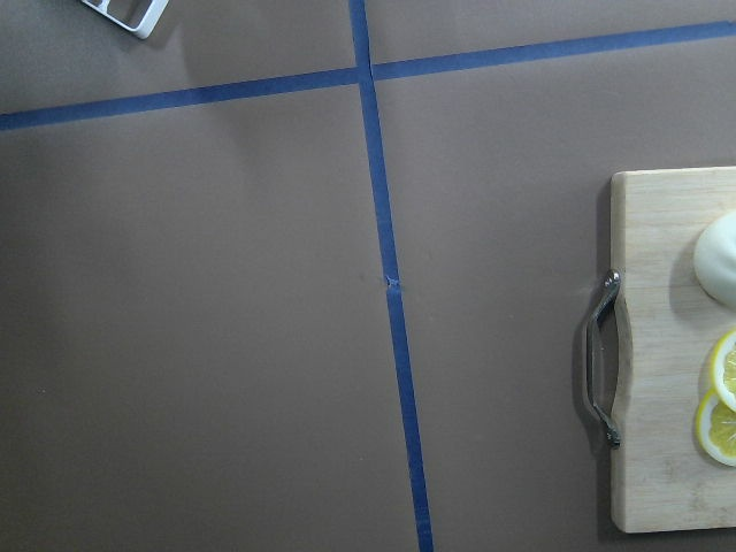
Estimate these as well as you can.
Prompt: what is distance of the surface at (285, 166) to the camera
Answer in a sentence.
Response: The surface at (285, 166) sits about 34.2 cm away.

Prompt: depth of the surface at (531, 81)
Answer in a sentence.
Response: The camera is 33.9 cm from the surface at (531, 81).

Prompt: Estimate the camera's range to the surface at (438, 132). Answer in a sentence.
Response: It's about 34.2 cm away.

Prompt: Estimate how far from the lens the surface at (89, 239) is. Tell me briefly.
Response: About 34.5 cm.

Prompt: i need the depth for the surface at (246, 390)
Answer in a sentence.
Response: That's 35.7 cm.

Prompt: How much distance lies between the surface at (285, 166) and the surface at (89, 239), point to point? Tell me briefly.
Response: 13.6 cm or so.

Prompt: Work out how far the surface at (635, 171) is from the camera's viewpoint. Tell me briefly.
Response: Roughly 33.5 cm.

